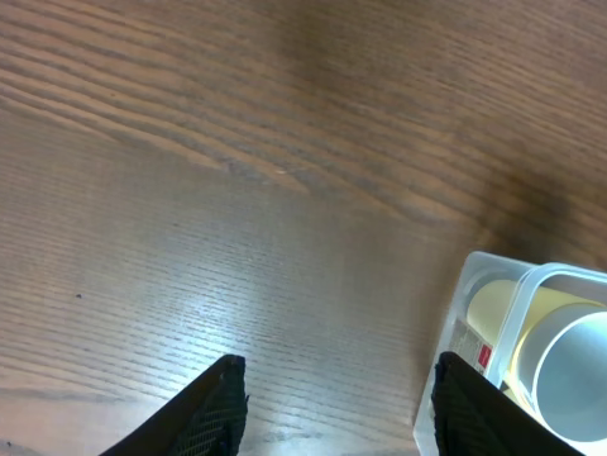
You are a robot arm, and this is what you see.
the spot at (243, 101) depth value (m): 0.286
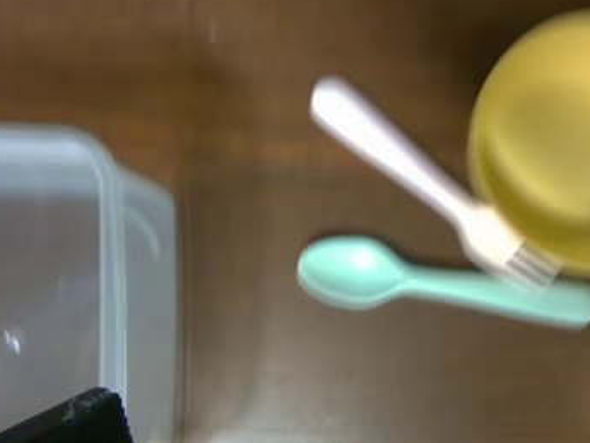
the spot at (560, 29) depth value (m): 0.244
